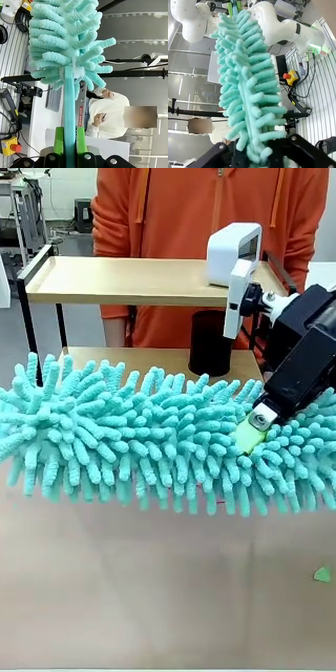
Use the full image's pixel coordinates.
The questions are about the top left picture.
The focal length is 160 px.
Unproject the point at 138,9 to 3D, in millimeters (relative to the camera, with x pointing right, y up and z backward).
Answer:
(1043, 1392, -2682)

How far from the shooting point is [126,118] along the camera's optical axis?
4.815 feet

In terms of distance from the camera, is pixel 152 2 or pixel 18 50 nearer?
pixel 18 50

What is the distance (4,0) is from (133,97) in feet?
7.492

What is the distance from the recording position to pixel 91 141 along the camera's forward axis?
0.580 metres

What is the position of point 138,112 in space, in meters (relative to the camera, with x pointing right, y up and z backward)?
(0.517, -0.261, -1.447)

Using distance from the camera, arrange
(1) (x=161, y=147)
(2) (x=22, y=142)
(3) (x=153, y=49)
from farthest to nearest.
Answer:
(3) (x=153, y=49) > (1) (x=161, y=147) > (2) (x=22, y=142)

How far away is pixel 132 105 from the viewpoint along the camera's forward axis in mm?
2456

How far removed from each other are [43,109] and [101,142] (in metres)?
0.405

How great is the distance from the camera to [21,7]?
0.779 meters

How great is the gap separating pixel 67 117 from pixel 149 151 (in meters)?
2.519

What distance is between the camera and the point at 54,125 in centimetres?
93.9

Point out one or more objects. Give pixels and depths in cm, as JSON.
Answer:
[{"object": "handle", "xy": [70, 118], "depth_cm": 12.7}]

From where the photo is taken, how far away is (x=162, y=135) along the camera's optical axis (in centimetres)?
218.6

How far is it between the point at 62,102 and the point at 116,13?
2.398 m

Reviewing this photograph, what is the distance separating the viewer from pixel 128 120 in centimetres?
146.1

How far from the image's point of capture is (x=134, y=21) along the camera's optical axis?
2.664m

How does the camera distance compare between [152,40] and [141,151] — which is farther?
[152,40]
